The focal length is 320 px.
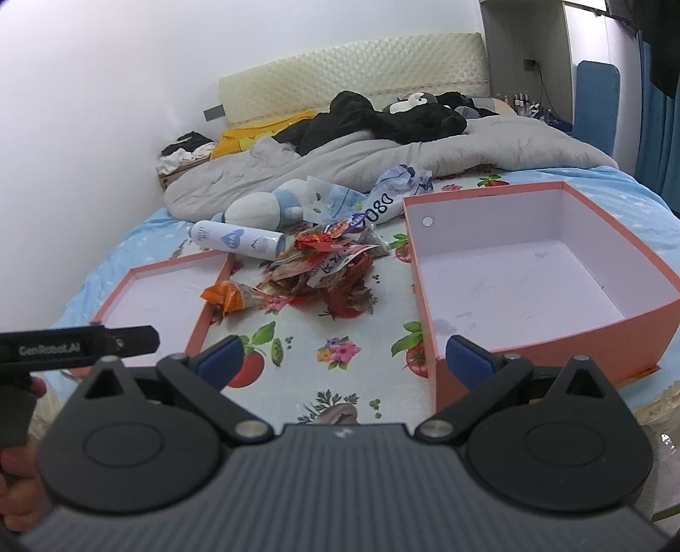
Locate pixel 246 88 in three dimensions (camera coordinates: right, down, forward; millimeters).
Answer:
(-662, -1165, 1820)

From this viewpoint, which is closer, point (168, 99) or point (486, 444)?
point (486, 444)

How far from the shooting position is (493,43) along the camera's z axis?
1.54 meters

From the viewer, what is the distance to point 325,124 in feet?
3.61

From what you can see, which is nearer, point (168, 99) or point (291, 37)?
point (291, 37)

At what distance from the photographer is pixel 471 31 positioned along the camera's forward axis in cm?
155.9

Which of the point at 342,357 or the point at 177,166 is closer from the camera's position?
the point at 342,357

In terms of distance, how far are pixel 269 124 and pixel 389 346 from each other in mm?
1856

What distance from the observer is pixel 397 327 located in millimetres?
417

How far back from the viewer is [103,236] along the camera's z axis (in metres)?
1.30

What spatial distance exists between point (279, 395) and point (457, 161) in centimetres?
71.6

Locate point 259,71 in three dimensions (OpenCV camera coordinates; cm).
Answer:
(-56.5, -126.5, 176.0)

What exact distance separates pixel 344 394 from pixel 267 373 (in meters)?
0.11

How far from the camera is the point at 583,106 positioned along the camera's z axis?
4.131ft

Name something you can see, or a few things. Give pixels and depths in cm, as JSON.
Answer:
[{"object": "shallow box lid", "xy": [157, 294], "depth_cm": 60.6}, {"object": "deeper orange box", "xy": [539, 272], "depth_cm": 43.6}]

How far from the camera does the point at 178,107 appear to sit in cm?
195.1

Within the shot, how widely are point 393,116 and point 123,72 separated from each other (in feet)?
5.78

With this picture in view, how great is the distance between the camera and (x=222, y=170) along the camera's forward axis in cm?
123.0
